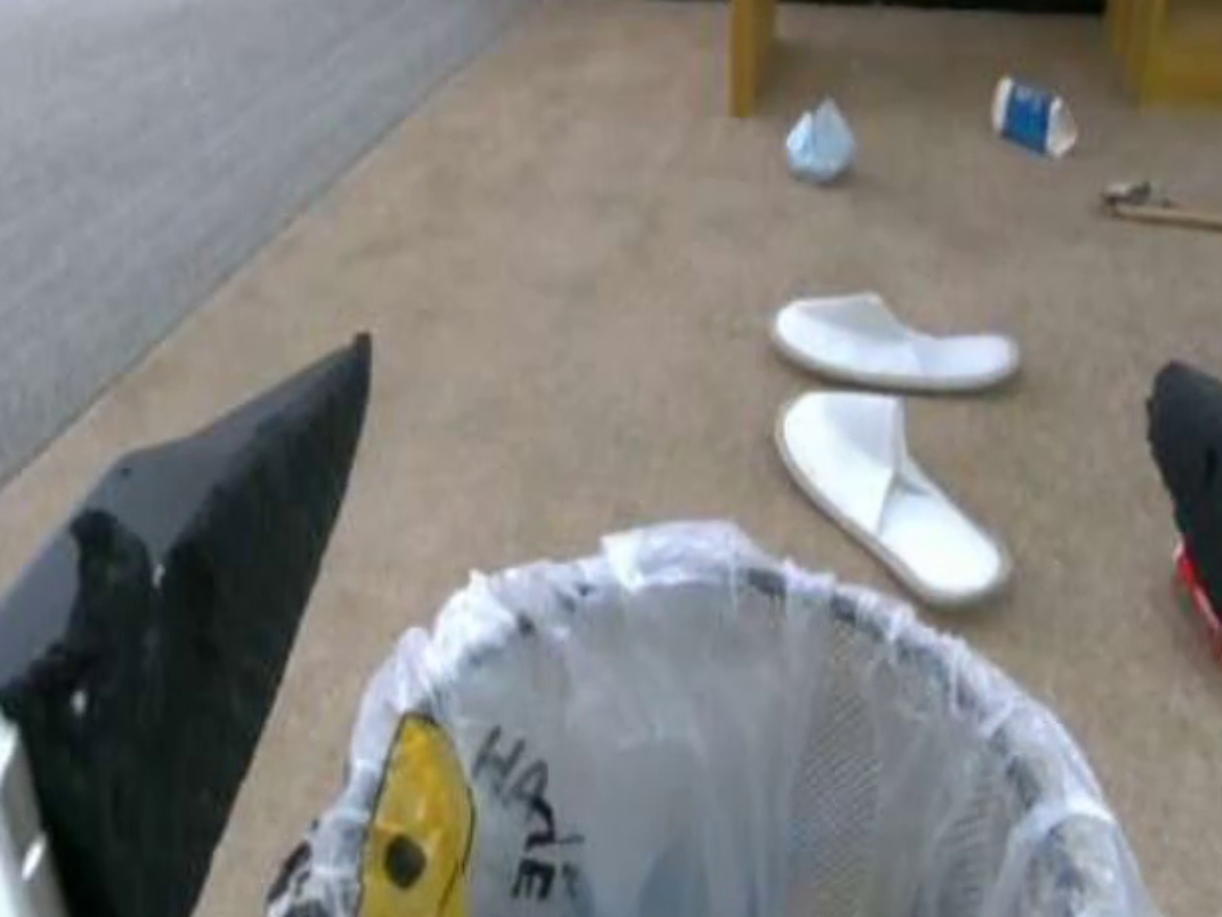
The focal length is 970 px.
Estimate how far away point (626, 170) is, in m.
1.416
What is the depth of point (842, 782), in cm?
36.7
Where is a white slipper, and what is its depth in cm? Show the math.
Position in the image: (842, 441)
Opposite edges: (814, 392), (963, 604)
Size in the image = sqrt((963 - 814)^2 + (604 - 392)^2) = 259 px
True size ≈ 22.2 cm
Distance from the camera = focal length * true size / size in the image = 970 * 22.2 / 259 = 83.1 cm
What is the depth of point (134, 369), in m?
1.049
